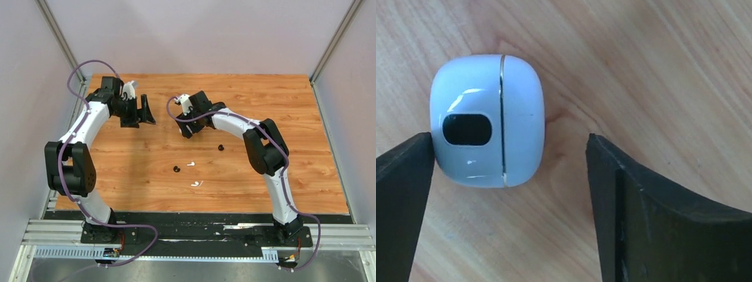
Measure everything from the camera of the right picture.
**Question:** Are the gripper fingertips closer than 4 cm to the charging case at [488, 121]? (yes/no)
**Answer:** Yes.

